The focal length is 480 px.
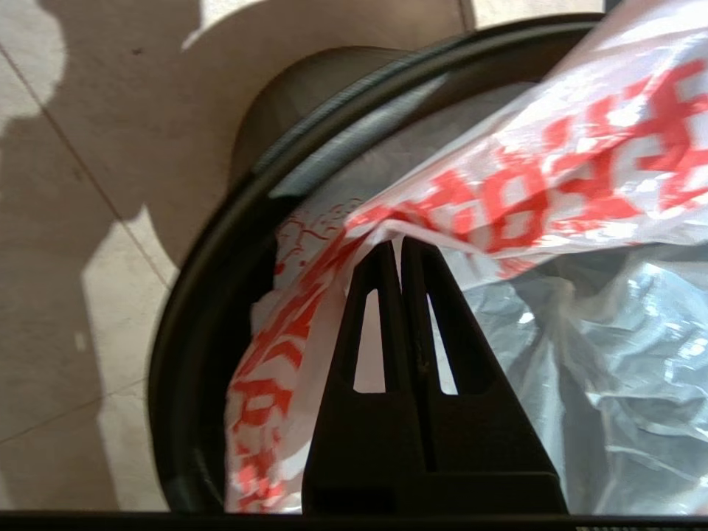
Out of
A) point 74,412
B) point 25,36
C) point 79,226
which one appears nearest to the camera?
point 25,36

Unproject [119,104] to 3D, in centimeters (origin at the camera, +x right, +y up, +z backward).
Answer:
(-16.6, 11.4, -33.9)

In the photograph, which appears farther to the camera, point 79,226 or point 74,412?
point 74,412

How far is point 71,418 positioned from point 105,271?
170mm

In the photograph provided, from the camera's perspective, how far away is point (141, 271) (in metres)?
0.403

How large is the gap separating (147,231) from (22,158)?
97 millimetres

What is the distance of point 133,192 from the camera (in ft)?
1.216

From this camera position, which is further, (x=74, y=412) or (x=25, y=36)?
(x=74, y=412)

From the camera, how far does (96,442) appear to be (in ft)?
1.570

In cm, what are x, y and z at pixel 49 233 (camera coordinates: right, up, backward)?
(-23.6, 2.5, -37.1)

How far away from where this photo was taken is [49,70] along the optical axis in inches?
12.58

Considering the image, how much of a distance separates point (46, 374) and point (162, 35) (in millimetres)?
312

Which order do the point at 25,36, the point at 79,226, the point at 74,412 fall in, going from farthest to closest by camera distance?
the point at 74,412
the point at 79,226
the point at 25,36

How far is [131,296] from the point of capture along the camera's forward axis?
412mm

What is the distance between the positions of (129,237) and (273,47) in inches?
7.38

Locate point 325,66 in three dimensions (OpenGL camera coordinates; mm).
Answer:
(-21, 145, -350)

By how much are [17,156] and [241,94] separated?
165 millimetres

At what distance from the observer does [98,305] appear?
408mm

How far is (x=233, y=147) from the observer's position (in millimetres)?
371

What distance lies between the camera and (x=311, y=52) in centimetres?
35.1

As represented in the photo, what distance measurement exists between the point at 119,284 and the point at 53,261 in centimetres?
5.2

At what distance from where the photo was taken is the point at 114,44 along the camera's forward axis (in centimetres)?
32.1
